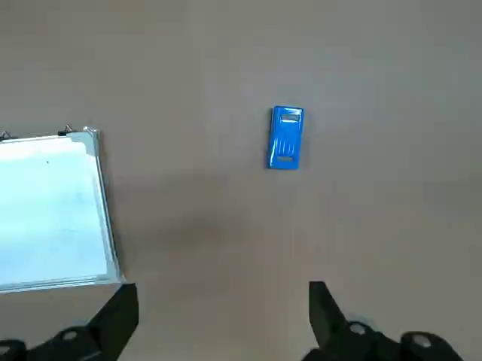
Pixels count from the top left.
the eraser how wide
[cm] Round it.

6 centimeters

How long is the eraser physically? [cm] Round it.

11 centimeters

